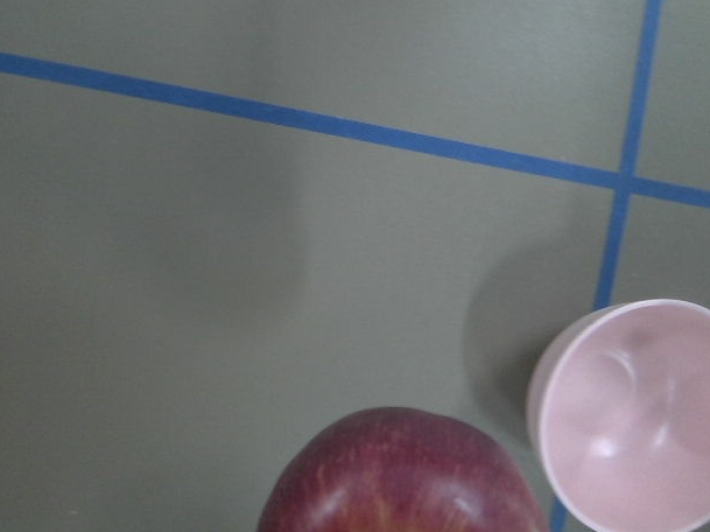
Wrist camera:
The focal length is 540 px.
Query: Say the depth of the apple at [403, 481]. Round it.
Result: 13cm.
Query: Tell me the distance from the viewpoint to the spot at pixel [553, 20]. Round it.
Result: 31cm.
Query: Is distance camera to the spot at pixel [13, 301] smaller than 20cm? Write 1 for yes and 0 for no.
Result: 0
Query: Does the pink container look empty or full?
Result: The pink container looks empty.
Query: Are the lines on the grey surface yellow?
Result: No, the lines are blue.
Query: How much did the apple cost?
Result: The photo can't tell us what the apple cost.
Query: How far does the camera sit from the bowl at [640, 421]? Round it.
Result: 31cm.
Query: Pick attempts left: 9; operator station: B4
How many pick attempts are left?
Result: 9 pick attempts
